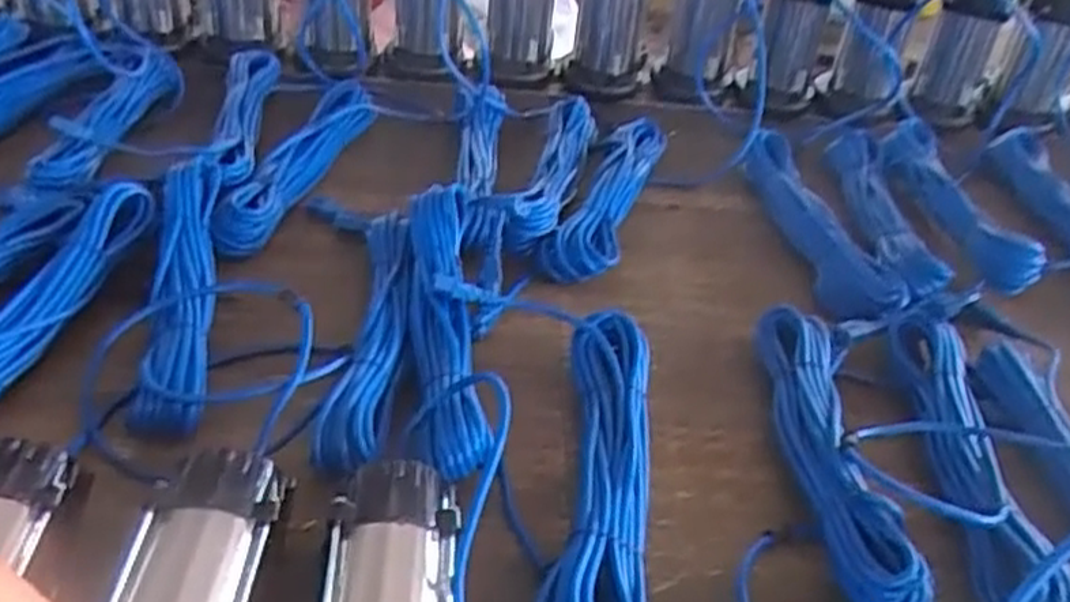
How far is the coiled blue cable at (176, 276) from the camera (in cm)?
88.0
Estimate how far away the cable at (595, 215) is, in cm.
111.4
